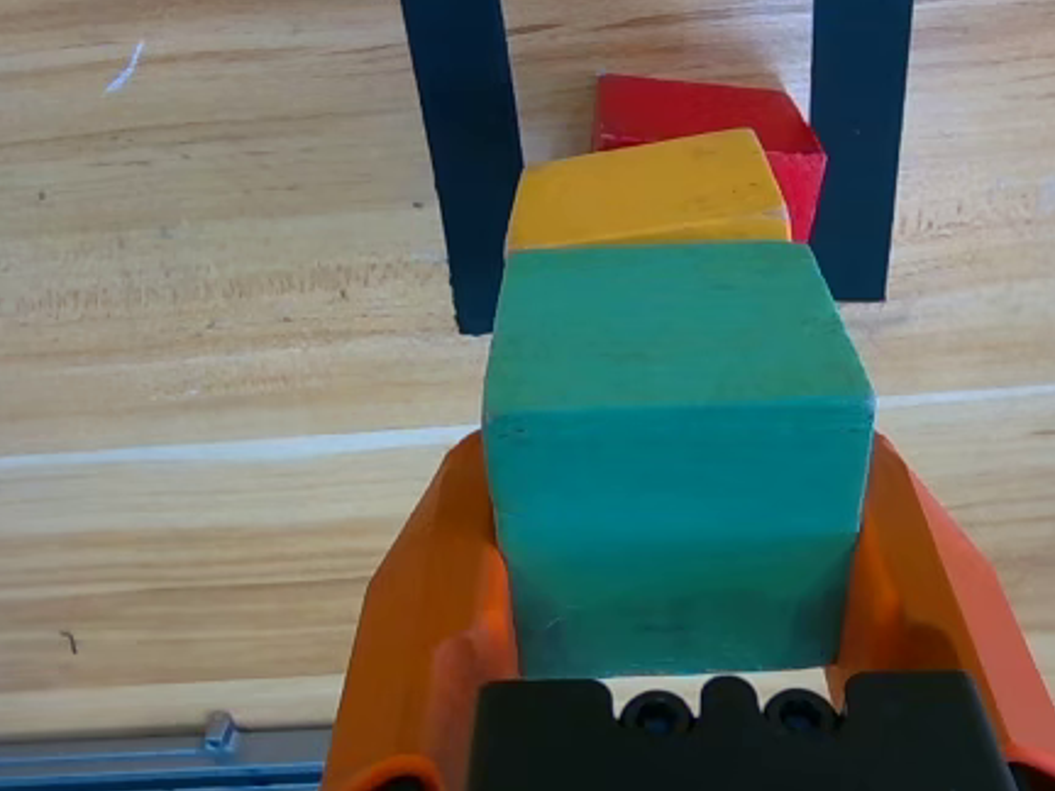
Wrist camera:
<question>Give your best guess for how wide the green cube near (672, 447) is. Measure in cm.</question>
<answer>4.1 cm</answer>
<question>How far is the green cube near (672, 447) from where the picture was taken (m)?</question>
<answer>0.103 m</answer>
